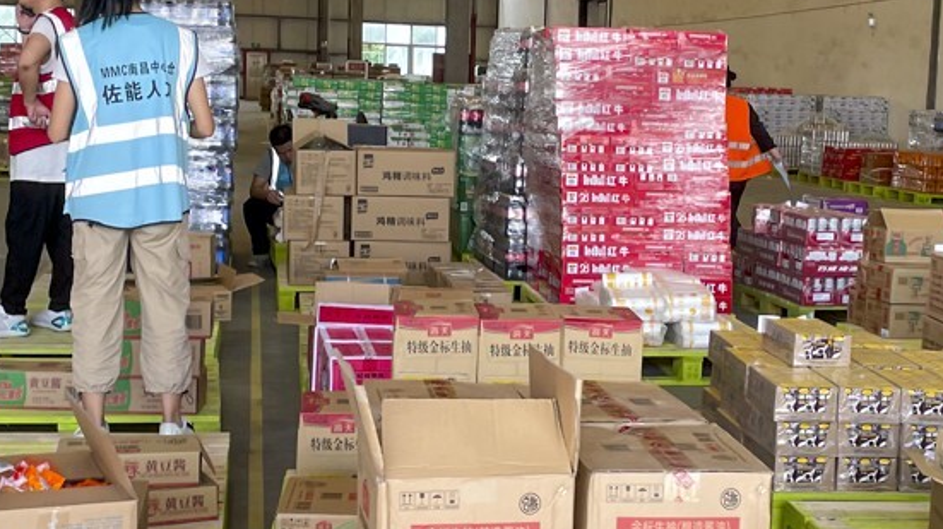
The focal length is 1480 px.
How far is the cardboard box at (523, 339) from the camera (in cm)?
518.0
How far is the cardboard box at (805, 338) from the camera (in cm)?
528.9
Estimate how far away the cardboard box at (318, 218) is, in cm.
879.7
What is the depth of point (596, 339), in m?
5.305
